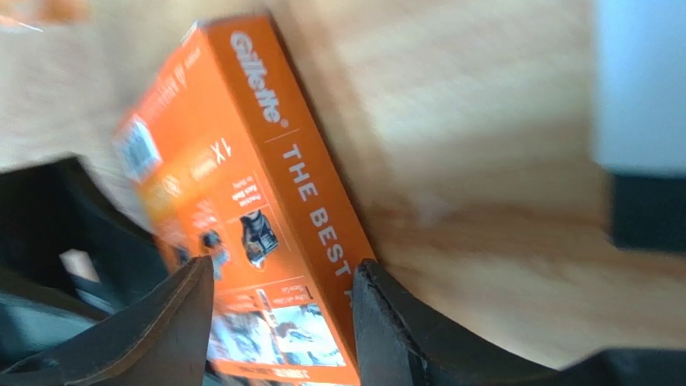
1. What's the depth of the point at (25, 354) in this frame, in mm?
175 millimetres
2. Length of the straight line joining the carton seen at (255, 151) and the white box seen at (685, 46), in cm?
10.1 centimetres
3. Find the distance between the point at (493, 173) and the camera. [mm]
130 millimetres
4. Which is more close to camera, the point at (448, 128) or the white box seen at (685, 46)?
the white box seen at (685, 46)
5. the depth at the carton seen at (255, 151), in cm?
14.3 centimetres
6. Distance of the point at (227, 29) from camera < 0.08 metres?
no
